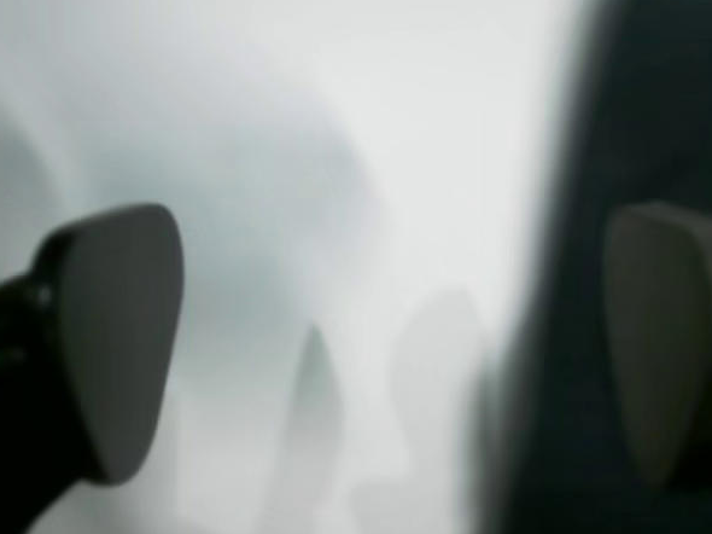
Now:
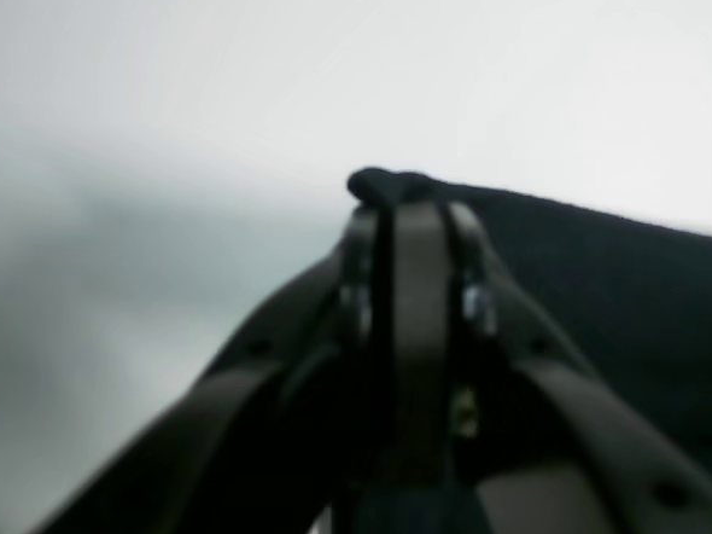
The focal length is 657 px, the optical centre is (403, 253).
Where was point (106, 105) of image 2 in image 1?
[280, 149]
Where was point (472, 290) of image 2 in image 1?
on the gripper
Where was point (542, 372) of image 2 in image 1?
on the gripper
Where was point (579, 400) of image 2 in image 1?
on the gripper
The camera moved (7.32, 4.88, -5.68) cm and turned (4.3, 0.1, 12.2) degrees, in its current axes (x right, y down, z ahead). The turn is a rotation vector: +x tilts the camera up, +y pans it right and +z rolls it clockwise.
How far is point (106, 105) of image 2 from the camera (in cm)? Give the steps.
Same point in image 1: (280, 149)
Lens distortion: small
Corrected for the turn = (280, 149) rotated by (-4.3, -0.1, -12.2) degrees = (266, 227)
Disparity in x = 266 − 106 = 160 px
Pixels from centre = 266 − 403 = -137 px
Depth = (focal length × move right − pixels from centre × move ahead) ÷ disparity = (657 × 7.32 − (-137) × (-5.68)) ÷ 160 = (4809.24 − 778.16) ÷ 160 = 4031.08 ÷ 160 = 25.2 cm
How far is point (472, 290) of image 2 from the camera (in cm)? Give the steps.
Same point in image 1: it moves with the camera, so can't triangulate
Depth by eye ≈ 9.8 cm
